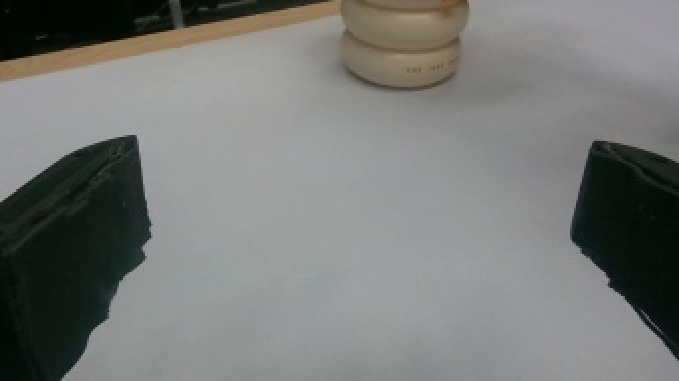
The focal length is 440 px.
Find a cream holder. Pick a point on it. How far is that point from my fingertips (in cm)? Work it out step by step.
Where the fingertips would meet: at (355, 168), depth ≈ 11.4 cm
Cream holder: at (405, 5), depth ≈ 31.1 cm
Forward = object depth − fingertip depth = 31.1 − 11.4 = 19.7 cm
Right of the fingertips ≈ 5.3 cm
Down from the fingertips ≈ -10.3 cm
Straight-line distance = √(forward² + right² + down²) = √(19.7² + 5.3² + (-10.3)²) = 22.9 cm
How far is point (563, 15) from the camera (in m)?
0.478
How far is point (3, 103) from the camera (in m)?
0.348
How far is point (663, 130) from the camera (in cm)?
30.5
